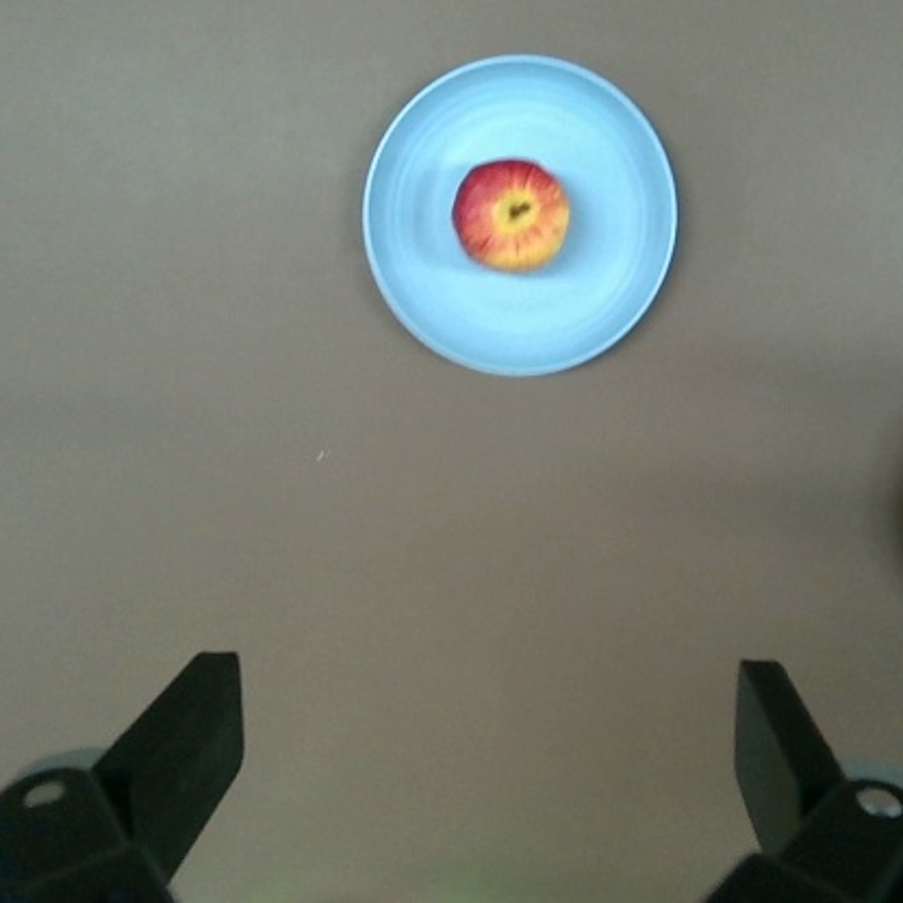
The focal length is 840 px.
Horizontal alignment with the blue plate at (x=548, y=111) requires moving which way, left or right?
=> Right, no doubt.
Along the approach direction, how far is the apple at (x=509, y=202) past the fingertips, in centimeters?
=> 34 centimeters more.
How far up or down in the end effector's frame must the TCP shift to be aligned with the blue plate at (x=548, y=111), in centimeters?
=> Go 21 centimeters up.
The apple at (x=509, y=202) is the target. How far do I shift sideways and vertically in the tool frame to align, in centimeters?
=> It's 1 centimeter left and 14 centimeters up.
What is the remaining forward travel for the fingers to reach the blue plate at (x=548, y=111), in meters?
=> 0.39 meters or so.
